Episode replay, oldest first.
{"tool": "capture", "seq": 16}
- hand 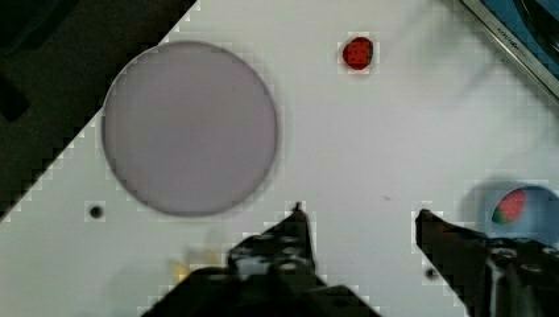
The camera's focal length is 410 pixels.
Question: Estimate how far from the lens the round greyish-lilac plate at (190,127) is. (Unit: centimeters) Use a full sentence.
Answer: The range from the camera to the round greyish-lilac plate at (190,127) is 50.5 centimeters.

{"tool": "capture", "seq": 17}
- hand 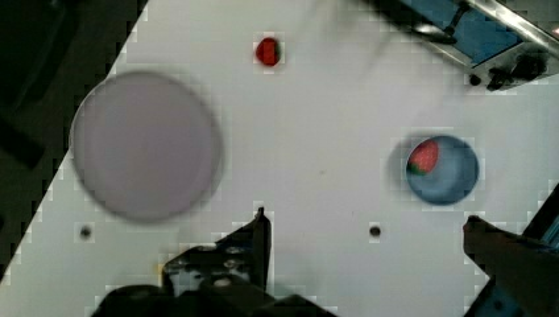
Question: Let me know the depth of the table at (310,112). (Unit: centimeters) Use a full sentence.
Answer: Looking through the camera, the table at (310,112) is about 58.9 centimeters away.

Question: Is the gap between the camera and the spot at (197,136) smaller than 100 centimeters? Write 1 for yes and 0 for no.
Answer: 1

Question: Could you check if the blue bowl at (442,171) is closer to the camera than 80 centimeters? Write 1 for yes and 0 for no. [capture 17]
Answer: 1

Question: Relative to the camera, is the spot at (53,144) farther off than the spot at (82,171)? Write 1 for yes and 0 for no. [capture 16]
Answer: 1

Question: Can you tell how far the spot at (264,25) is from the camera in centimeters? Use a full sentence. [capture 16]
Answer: In camera coordinates, the spot at (264,25) has a depth of 51.7 centimeters.

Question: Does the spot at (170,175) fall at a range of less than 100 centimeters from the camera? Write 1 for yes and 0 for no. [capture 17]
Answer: 1

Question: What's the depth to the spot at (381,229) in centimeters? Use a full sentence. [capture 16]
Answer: Looking through the camera, the spot at (381,229) is about 52.3 centimeters away.

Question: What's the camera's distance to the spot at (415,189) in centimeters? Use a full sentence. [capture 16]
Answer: The range from the camera to the spot at (415,189) is 52.4 centimeters.

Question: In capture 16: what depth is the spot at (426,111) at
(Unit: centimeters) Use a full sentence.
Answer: Seen from the camera, the spot at (426,111) lies at a depth of 52.7 centimeters.

